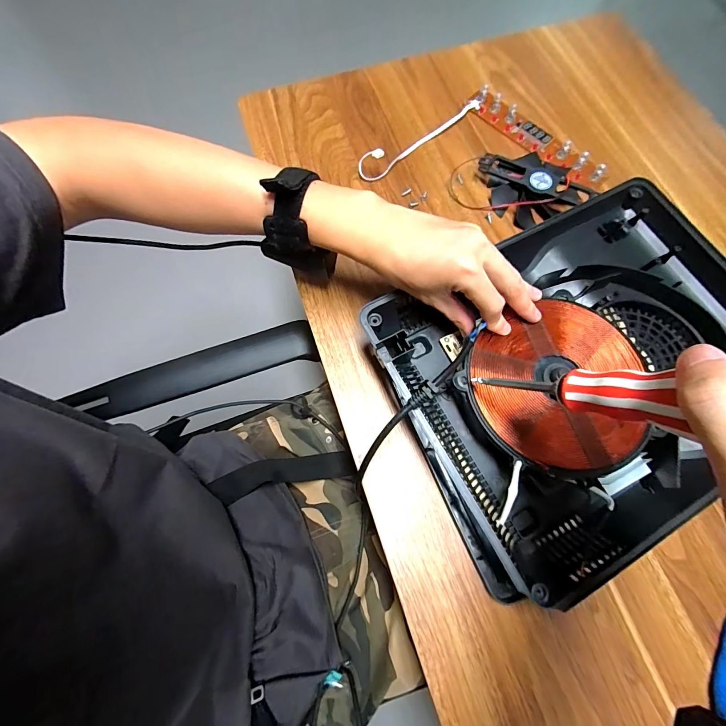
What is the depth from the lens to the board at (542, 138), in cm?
45.0
